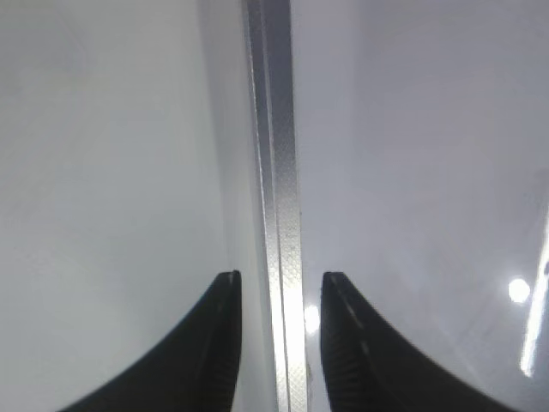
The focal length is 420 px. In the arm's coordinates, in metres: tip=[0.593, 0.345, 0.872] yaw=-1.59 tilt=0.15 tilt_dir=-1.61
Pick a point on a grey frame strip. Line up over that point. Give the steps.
Grey frame strip: pixel (269, 32)
Where the gripper would land: (258, 211)
Gap right in the image ≈ 0.004 m
Gap up in the image ≈ 0.071 m
Image right, in the arm's axes = (cos(yaw), sin(yaw)) = (cos(-1.59), sin(-1.59)) = (-0.019, -1.000)
Image up, in the arm's axes = (-sin(yaw), cos(yaw)) = (1.000, -0.019)
Move = gap right × image right + gap up × image up = 0.004 × (-0.019, -1.000) + 0.071 × (1.000, -0.019) = (0.071, -0.005) m
New position = tip + move = (0.593, 0.345) + (0.071, -0.005) = (0.664, 0.340) m
Length of the move = √(0.071² + (-0.005)²) = 0.071 m
Lined up before moving (within 0.02 m)? 0.071 ≥ 0.02, so no
